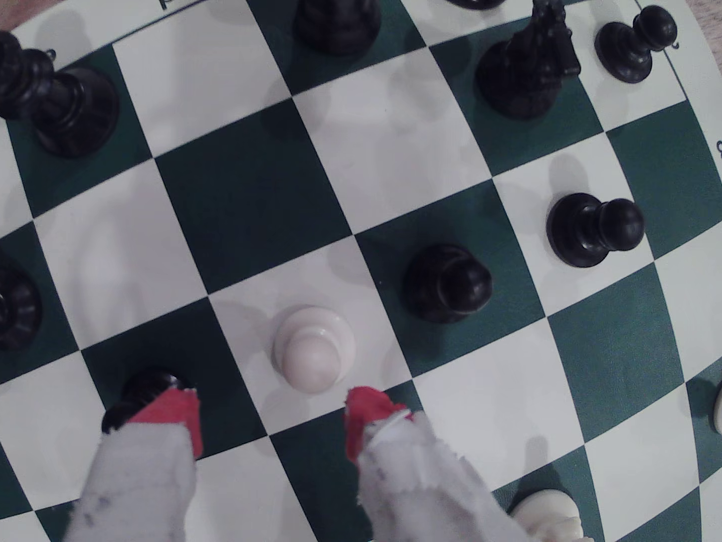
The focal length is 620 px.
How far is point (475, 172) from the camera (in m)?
0.142
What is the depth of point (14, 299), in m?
0.143
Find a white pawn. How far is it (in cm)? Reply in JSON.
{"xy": [315, 347], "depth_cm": 13.9}
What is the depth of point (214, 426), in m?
0.148
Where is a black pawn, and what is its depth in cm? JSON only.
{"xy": [595, 228], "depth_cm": 12.1}
